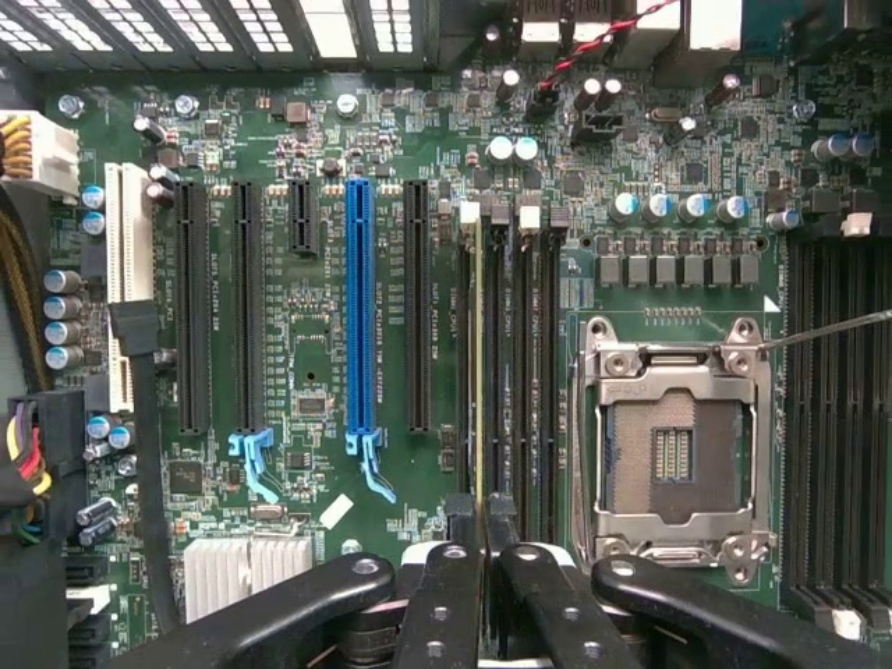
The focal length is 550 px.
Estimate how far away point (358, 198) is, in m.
0.199
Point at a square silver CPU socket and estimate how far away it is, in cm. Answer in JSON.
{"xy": [678, 448], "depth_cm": 20.9}
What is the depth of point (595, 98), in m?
0.199
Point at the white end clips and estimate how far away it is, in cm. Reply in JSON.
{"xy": [468, 213], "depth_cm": 18.8}
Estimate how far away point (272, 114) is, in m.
0.204
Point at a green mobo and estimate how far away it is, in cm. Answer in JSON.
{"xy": [315, 335], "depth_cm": 20.7}
